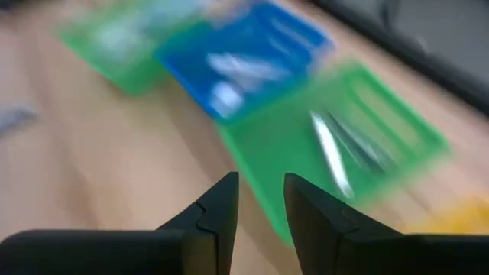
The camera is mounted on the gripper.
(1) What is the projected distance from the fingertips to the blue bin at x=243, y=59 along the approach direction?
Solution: 21.6 centimetres.
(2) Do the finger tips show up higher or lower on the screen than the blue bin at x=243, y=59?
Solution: Lower.
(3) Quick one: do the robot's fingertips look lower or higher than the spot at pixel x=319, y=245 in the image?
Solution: Higher.
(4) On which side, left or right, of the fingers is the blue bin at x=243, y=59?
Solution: Left.
